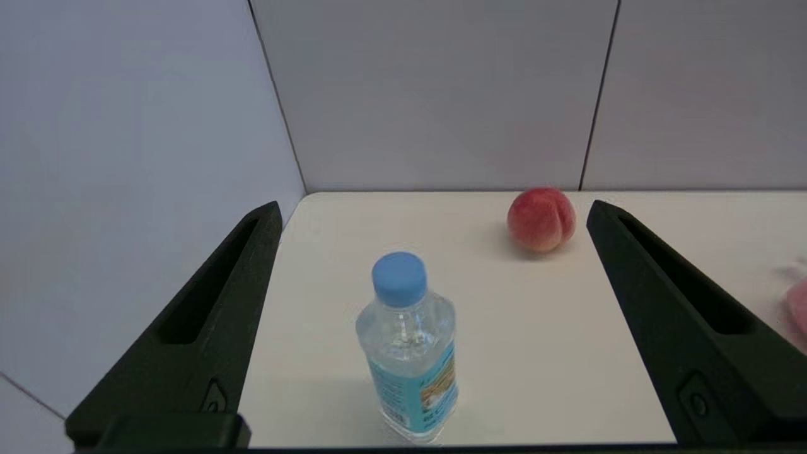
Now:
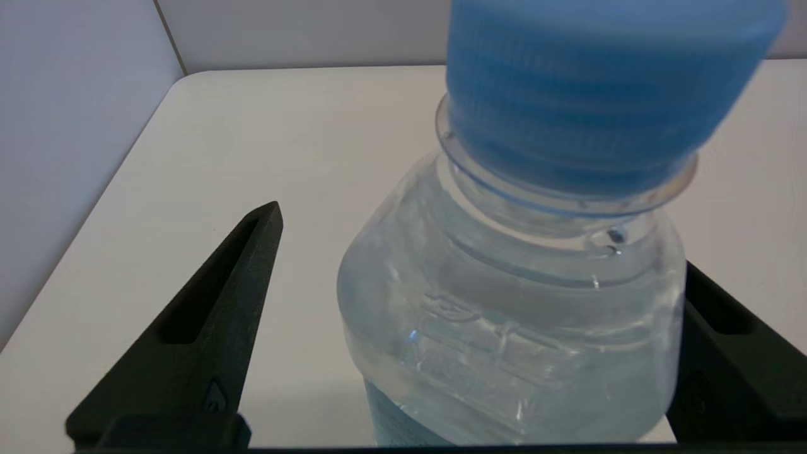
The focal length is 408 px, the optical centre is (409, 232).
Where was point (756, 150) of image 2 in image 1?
hidden
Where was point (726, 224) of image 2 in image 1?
[614, 313]
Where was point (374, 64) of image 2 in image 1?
[420, 190]
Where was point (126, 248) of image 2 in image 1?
[275, 302]
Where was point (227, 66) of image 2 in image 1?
[331, 190]
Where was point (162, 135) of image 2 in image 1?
[294, 237]
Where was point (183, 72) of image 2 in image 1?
[306, 192]
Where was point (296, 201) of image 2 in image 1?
[361, 282]
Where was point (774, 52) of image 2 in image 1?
[713, 184]
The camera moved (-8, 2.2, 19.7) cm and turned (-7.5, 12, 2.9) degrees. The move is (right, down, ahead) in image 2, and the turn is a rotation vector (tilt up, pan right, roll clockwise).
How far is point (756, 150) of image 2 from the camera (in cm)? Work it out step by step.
Match in image 1: hidden, so can't triangulate
Estimated depth ≈ 30.8 cm
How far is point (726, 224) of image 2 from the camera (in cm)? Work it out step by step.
Match in image 1: (614, 313)
Lens distortion: small
Without the rotation = (614, 313) rotated by (7.5, -12, -2.9) degrees = (516, 247)
Shift in x = 516 - 726 = -210 px
Pixels from centre = 516 - 409 = 107 px
Depth = (focal length · move right - pixels from centre · move ahead) / shift = (408 · (-8) - 107 · 19.7) / (-210) = (-3264 - 2107.9) / (-210) = -5371.9 / (-210) = 25.6 cm
